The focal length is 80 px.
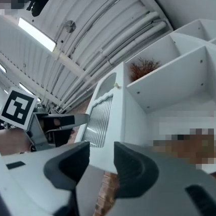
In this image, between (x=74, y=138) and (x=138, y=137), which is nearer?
(x=138, y=137)

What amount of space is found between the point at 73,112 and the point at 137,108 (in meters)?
1.990

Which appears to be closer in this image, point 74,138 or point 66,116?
point 66,116

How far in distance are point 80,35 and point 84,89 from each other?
1170 mm

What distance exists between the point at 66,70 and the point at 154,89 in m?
2.145

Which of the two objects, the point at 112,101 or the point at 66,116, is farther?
the point at 112,101

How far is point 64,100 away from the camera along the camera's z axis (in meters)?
2.184

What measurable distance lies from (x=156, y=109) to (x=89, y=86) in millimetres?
1510

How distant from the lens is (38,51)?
1.239m

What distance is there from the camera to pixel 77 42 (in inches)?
46.34

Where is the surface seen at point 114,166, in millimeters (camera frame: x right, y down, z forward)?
(18, 137, 157)

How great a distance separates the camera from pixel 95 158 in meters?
0.211

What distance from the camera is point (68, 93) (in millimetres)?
1836

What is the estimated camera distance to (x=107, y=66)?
115.9 cm

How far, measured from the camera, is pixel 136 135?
0.885ft

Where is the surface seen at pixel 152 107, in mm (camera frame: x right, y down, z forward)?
(255, -1, 411)

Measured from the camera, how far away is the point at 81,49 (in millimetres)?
1287

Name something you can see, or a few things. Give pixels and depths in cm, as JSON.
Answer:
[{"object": "door", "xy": [103, 120], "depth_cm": 31.6}]
